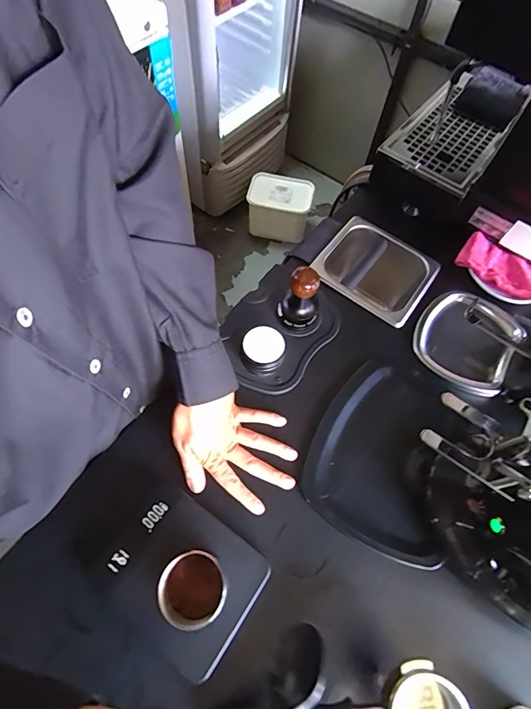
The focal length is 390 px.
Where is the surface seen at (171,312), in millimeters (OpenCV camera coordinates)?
(-93, -42, 386)

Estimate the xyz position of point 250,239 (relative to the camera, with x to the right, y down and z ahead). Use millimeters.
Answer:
(-72, -542, 1828)

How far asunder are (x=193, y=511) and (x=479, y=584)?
1.055 feet

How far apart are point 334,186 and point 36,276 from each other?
199.7 centimetres

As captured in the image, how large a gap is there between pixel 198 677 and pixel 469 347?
1.955 feet

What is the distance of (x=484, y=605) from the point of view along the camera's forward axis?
1.436ft

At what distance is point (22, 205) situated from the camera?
0.210m

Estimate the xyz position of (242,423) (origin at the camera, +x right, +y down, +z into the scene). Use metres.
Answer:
(-0.030, 0.090, 0.510)

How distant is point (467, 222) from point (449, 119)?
0.607ft

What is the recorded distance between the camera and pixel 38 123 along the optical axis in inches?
8.04

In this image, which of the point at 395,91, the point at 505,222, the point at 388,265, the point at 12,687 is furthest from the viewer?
the point at 395,91

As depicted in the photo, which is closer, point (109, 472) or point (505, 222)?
point (109, 472)

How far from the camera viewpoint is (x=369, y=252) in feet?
2.300

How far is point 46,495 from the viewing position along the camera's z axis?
1.296ft

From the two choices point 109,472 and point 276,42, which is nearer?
point 109,472

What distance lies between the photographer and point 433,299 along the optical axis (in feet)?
1.957

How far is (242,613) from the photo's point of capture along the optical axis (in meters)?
0.401

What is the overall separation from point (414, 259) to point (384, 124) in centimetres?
125.6

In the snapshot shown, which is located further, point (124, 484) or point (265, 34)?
point (265, 34)

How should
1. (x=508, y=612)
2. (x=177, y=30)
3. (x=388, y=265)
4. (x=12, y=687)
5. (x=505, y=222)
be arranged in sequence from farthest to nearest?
1. (x=177, y=30)
2. (x=388, y=265)
3. (x=505, y=222)
4. (x=508, y=612)
5. (x=12, y=687)

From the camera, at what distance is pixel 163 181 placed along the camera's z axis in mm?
350

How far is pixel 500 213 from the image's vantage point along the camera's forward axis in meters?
0.610

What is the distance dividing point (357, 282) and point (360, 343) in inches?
7.56
